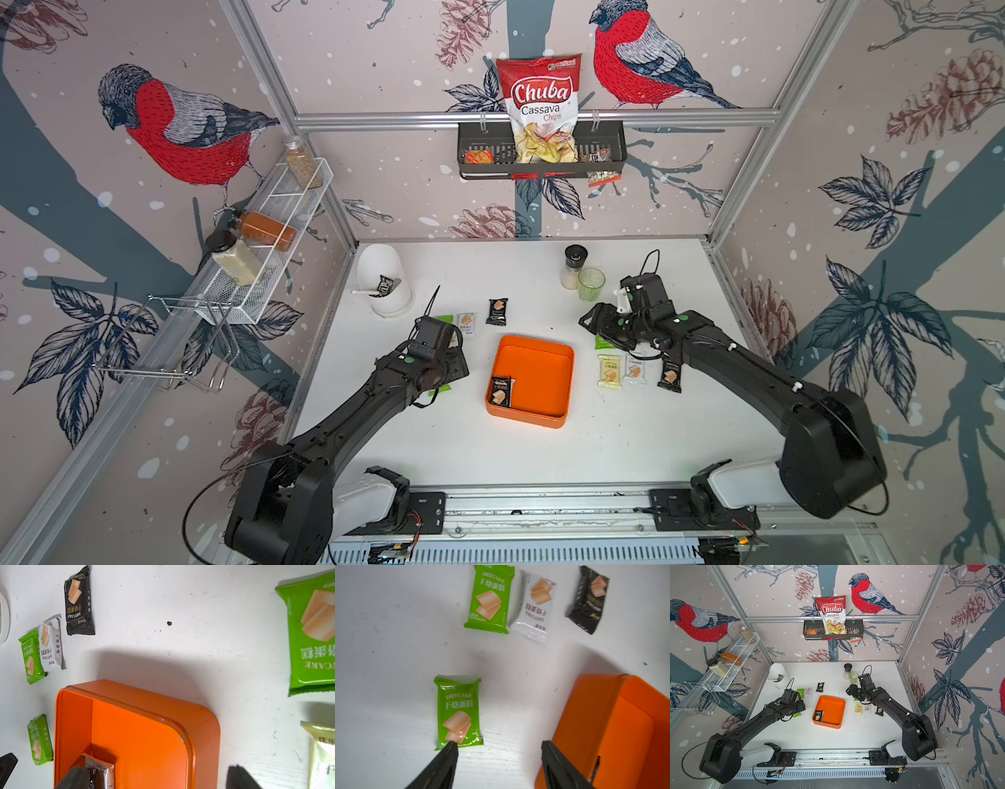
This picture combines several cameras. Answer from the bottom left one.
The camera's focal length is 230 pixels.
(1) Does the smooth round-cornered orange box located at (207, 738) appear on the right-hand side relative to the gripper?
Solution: yes
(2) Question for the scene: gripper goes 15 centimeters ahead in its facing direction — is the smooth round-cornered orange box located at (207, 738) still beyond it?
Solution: no
